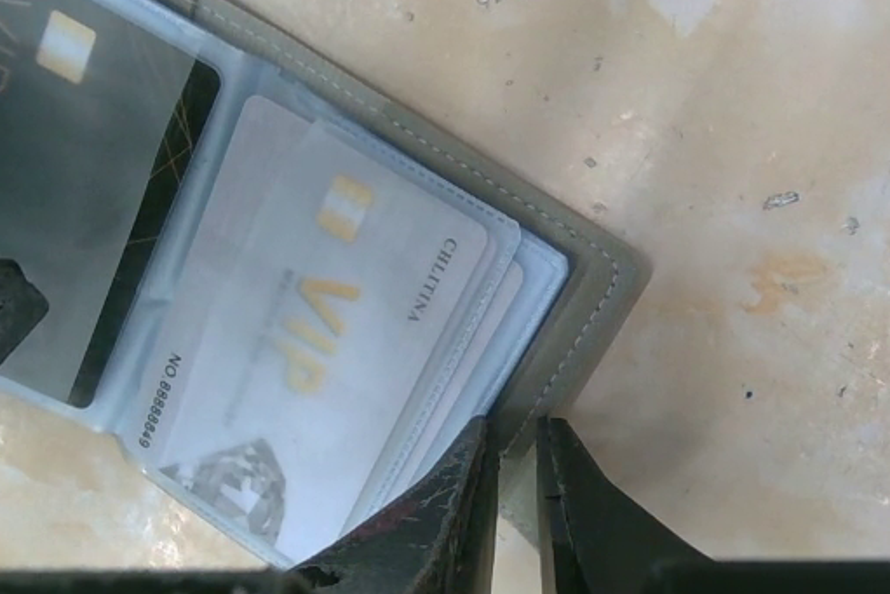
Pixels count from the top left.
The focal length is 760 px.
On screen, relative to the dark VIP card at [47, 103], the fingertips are lower.
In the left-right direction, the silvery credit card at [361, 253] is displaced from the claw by 0.029 meters left.
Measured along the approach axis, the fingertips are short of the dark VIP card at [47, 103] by 0.045 meters.
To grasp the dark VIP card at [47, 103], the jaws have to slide left.
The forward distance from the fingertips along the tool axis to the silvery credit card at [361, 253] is 0.022 meters.
